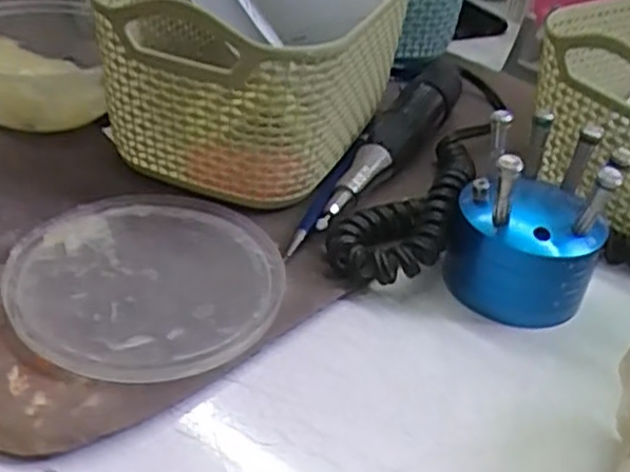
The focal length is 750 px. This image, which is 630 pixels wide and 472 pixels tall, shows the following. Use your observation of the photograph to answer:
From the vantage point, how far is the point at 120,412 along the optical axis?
24.1 cm

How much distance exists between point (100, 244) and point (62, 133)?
0.104 m

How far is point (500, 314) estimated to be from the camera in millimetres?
301

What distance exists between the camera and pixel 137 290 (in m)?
0.288

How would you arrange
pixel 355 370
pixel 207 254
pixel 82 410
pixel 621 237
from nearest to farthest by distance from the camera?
1. pixel 82 410
2. pixel 355 370
3. pixel 207 254
4. pixel 621 237

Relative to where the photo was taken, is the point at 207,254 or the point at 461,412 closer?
the point at 461,412

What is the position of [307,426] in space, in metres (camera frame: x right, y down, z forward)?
(-0.002, 0.064, 0.250)

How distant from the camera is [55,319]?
0.271 m

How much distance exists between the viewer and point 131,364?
0.842ft

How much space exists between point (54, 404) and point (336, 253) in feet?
0.409

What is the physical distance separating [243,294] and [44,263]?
0.267ft

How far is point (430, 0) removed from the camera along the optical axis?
17.88 inches

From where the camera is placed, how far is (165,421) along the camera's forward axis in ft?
0.806

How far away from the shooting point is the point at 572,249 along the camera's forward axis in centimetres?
28.8

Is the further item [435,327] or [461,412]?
[435,327]

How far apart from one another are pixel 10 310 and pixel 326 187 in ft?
0.489

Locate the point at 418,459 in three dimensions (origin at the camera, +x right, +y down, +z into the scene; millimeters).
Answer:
(34, 74, 246)

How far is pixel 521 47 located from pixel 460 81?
0.089 meters

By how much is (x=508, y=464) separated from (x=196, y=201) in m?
0.174

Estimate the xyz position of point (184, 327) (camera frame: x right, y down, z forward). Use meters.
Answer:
(-0.048, 0.033, 0.271)

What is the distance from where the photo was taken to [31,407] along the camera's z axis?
9.51 inches

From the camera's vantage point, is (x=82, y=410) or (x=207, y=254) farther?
(x=207, y=254)

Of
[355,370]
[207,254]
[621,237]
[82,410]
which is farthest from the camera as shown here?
[621,237]
